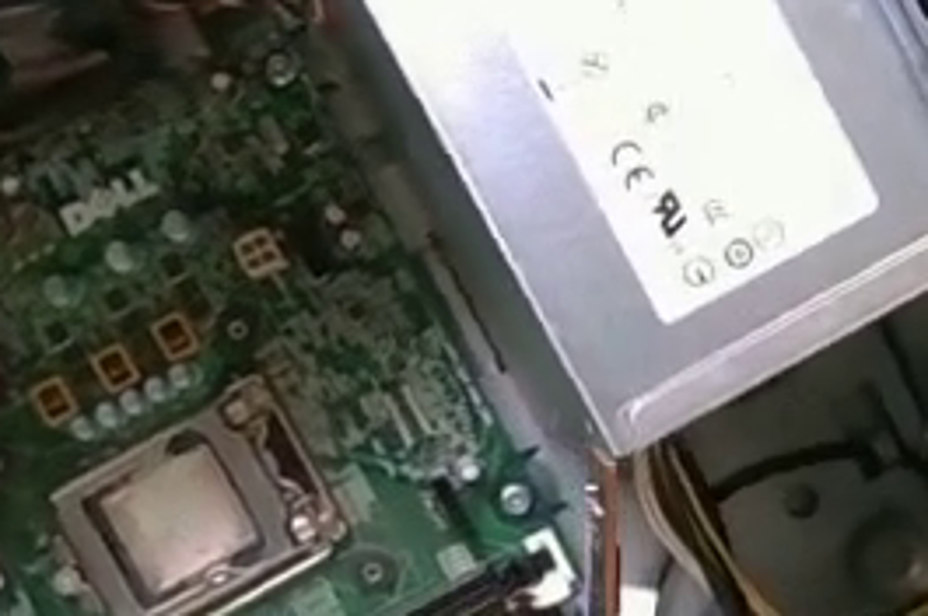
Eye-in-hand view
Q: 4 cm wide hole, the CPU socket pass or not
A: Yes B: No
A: B
